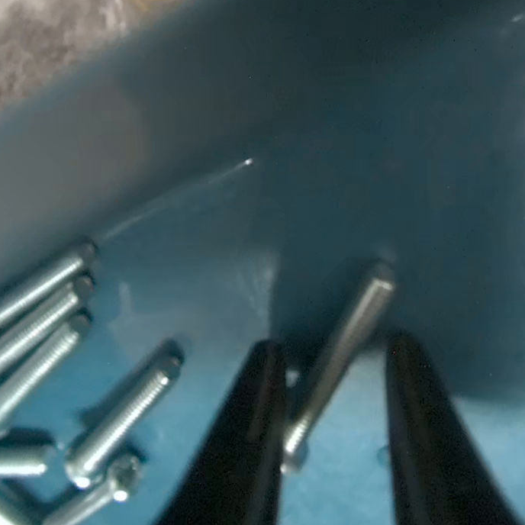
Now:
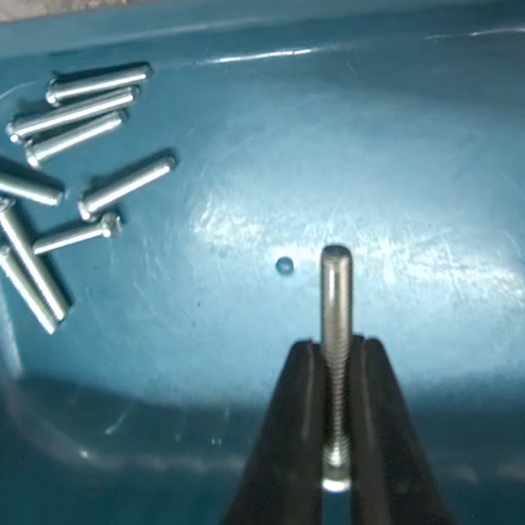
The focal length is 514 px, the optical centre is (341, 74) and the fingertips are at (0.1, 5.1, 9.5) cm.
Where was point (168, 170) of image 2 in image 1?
[168, 378]
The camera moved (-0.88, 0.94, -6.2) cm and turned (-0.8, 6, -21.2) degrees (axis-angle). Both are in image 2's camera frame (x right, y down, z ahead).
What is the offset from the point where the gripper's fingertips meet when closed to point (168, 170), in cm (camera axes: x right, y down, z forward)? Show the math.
Same point in image 1: (168, 378)
Lens distortion: small
Without the rotation = (168, 378) rotated by (0.8, -6, 21.2) degrees = (5, 288)
Parallax in x = 5 - 168 = -163 px
Pixels from centre = 5 - 341 = -336 px
Depth = (focal length * move right - pixels from centre * move ahead) / parallax = (514 * (-0.88) - (-336) * (-6.2)) / (-163) = (-452.32 - 2083.2) / (-163) = -2535.52 / (-163) = 15.6 cm
Right of the camera ~ -5.2 cm
Down from the camera ~ 2.7 cm
From the fingertips = (right, down, depth) - fingertips = (-5.2, 2.7, 15.6) - (0.1, 5.1, 9.5) = (-5.3, -2.4, 6.1) cm
Between the fingers? no
